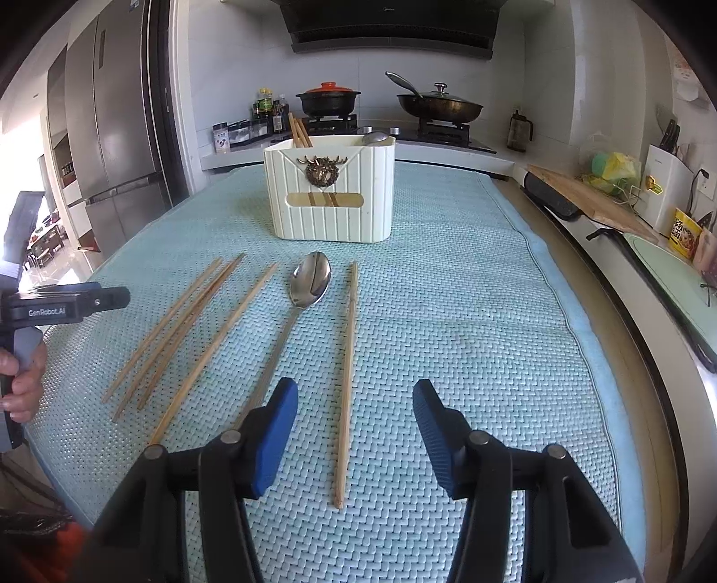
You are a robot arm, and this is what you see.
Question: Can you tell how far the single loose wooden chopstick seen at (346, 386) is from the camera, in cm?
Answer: 18.6 centimeters

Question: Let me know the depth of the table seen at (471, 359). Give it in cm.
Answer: 20.4 centimeters

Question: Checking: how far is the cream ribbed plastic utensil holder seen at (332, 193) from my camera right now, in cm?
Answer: 30.1 centimeters

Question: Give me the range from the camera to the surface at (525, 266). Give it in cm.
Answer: 30.9 centimeters

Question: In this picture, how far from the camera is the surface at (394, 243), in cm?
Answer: 34.3 centimeters

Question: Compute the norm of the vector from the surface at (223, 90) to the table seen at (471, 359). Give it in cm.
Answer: 120.6 centimeters

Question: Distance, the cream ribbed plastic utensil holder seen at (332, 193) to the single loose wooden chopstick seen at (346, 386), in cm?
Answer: 22.1 centimeters

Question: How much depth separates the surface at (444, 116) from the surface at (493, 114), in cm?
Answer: 18.5 centimeters

